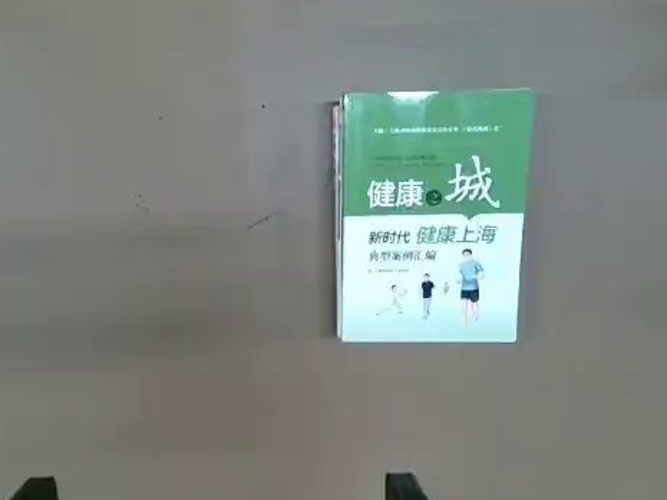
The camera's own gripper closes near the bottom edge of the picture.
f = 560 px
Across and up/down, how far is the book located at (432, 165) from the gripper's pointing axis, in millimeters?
Move the gripper 170 millimeters to the right and 122 millimeters up.

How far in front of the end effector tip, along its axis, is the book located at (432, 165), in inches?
Roughly 14.9 inches.

